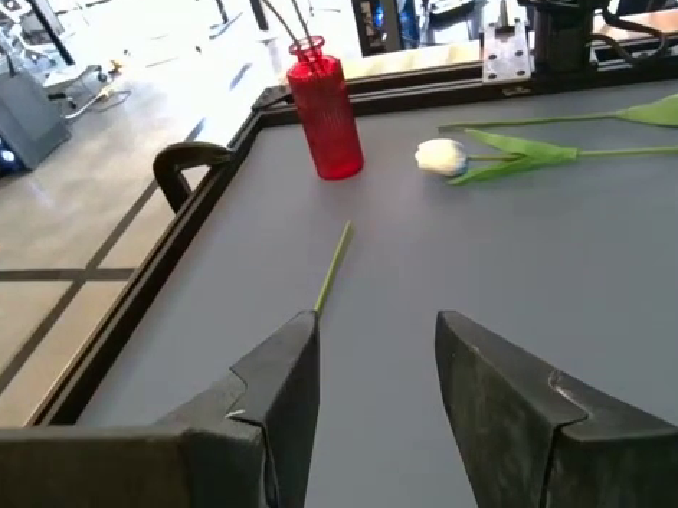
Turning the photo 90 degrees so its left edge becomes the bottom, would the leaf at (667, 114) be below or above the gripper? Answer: Above.
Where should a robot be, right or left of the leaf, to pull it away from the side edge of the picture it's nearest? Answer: Left.
